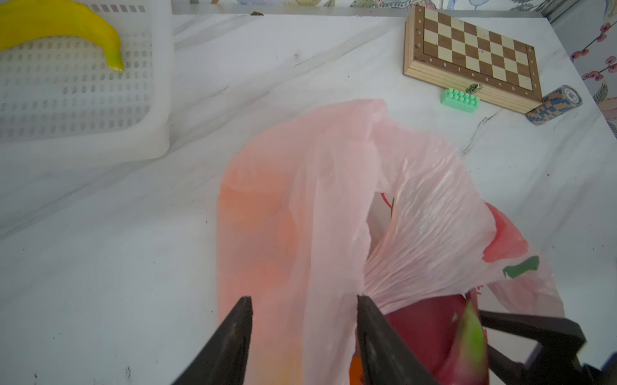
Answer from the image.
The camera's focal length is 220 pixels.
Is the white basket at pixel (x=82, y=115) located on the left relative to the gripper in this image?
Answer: Yes
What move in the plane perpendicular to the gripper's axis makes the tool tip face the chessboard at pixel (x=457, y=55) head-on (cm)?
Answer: 25.1 right and 11.0 up
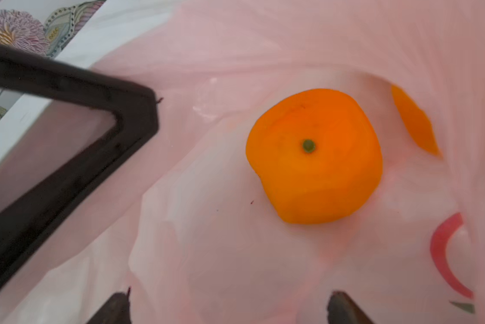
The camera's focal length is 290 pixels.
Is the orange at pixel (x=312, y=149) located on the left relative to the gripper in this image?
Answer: No
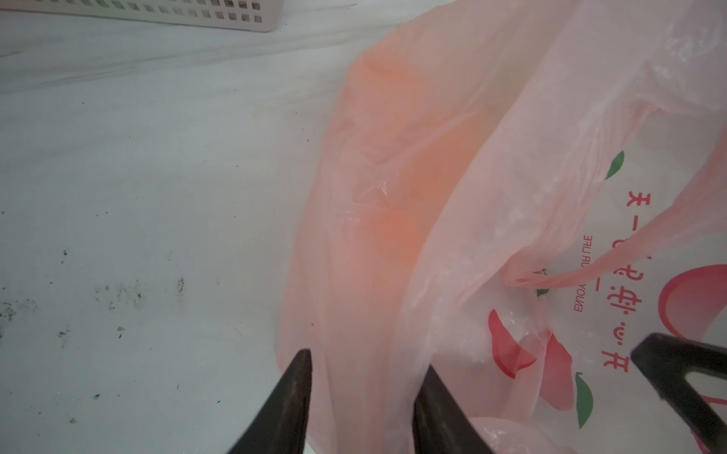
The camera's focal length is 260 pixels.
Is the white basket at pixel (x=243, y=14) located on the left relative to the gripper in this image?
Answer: Yes
